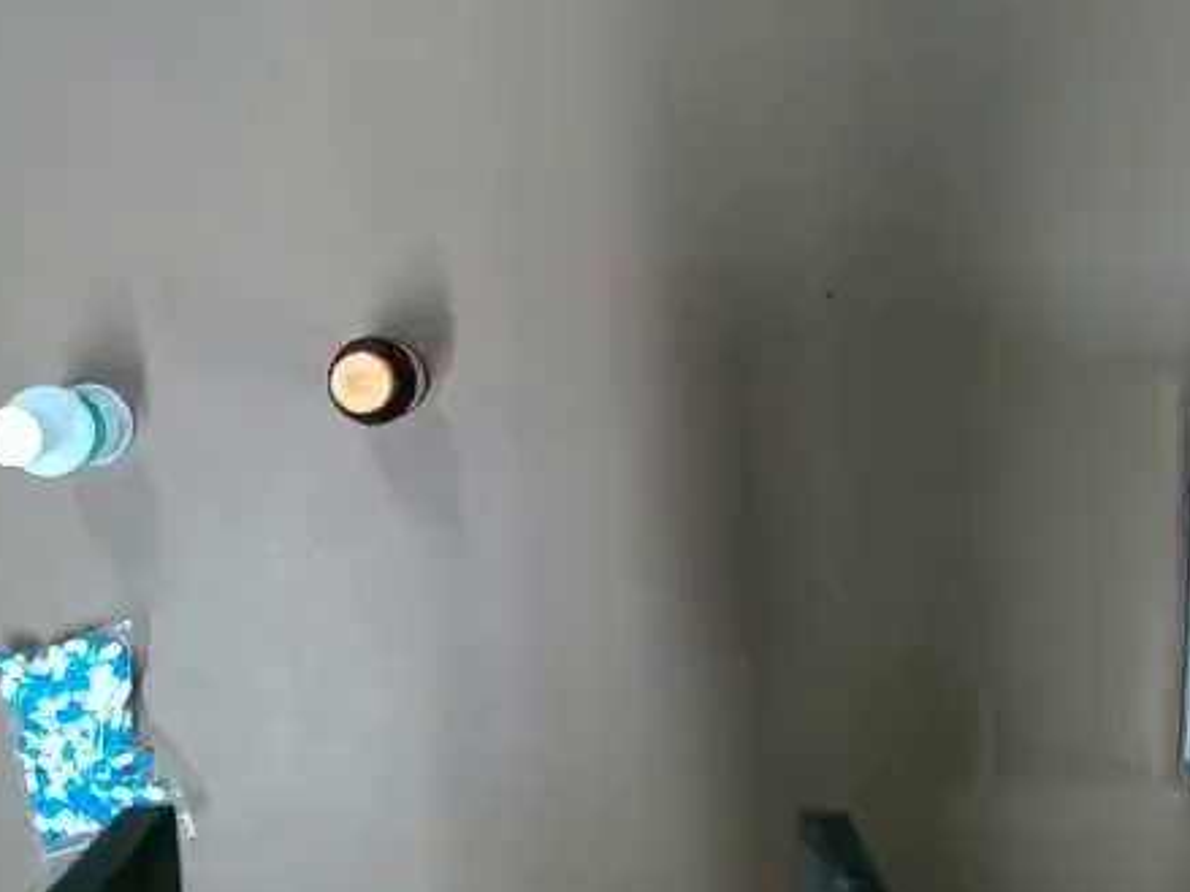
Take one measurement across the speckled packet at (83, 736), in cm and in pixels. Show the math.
Physical size ≈ 7.4 cm
Endpoints: (17, 756), (137, 721)
Apparent size = √((137 − 17)² + (756 − 721)²) = 125 px
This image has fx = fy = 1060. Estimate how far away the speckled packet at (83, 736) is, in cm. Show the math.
Depth = focal length × physical size ÷ apparent size = 1060 × 7.4 ÷ 125 = 62.8 cm
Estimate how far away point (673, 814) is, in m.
0.630
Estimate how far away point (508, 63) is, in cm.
58.2
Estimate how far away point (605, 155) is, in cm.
58.8
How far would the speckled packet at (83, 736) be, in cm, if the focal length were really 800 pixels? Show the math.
Depth = focal length × physical size ÷ apparent size = 800 × 7.4 ÷ 125 = 47.4 cm
